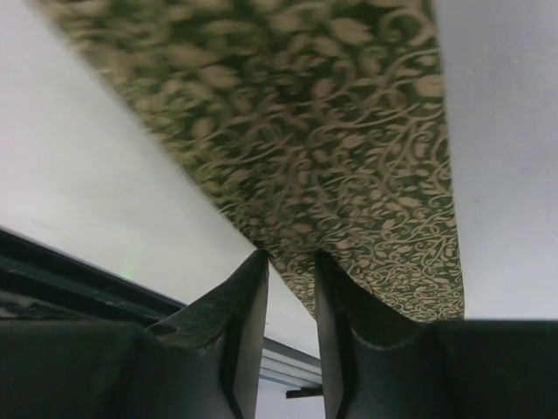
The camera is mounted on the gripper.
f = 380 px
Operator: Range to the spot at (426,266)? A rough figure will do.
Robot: Roughly 15 cm.
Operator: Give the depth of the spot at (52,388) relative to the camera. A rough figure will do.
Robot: The camera is 3 cm from the spot at (52,388).
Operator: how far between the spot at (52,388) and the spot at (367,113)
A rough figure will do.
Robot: It's about 8 cm.
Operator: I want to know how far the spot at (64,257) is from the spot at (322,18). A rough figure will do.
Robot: Just about 15 cm.
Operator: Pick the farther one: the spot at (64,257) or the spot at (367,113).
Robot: The spot at (64,257) sits farther back.
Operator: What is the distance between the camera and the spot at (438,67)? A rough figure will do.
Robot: Maybe 7 cm.
